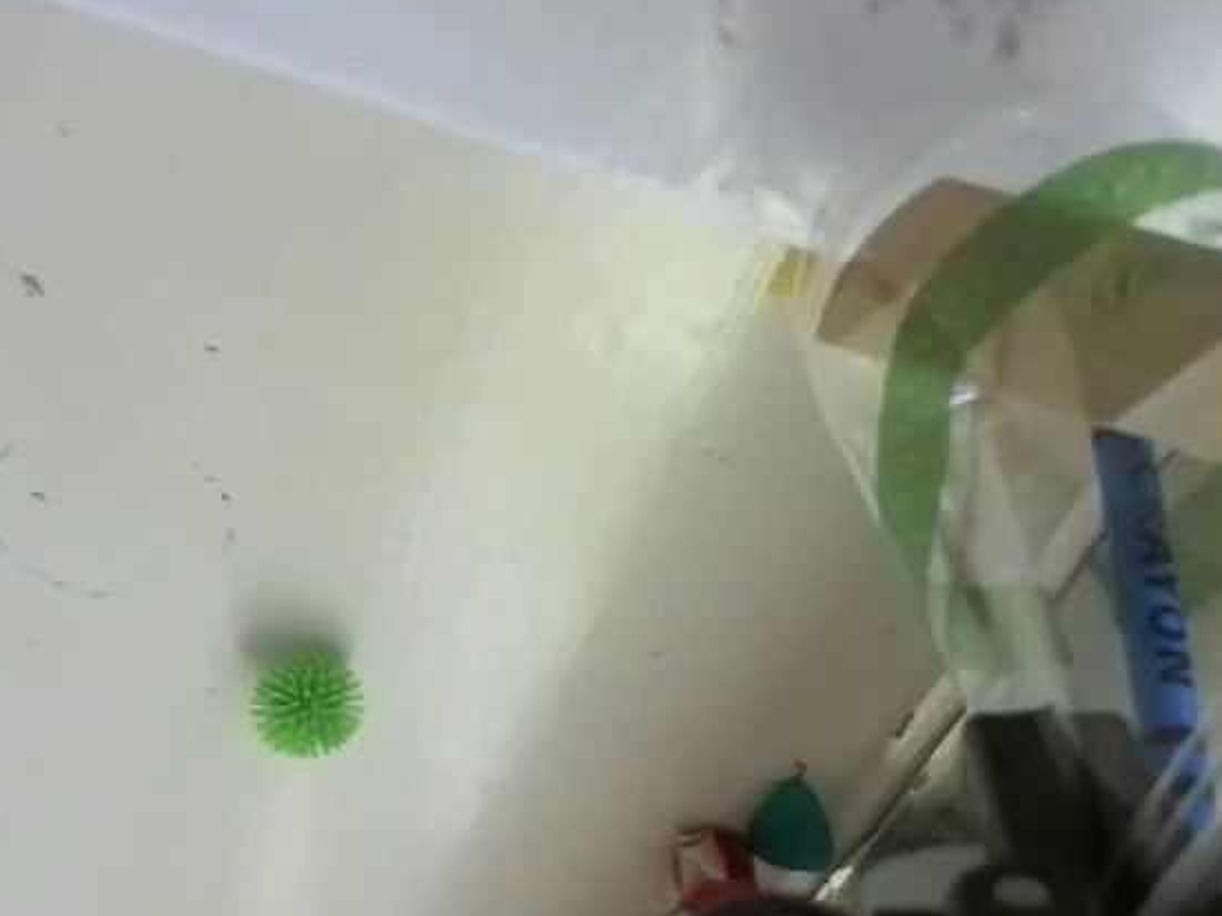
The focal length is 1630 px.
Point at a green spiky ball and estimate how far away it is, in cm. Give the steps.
Location: (304, 695)
Endpoints: (251, 703), (362, 703)
Span in pixels = 362 - 251 = 111 px
True span ≈ 3.8 cm
Depth = focal length · true span / span in pixels = 1630 · 3.8 / 111 = 55.8 cm
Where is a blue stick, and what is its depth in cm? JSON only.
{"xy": [1134, 506], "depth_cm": 17.0}
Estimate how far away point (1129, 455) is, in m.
0.173
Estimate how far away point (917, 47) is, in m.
0.208
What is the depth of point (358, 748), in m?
0.627
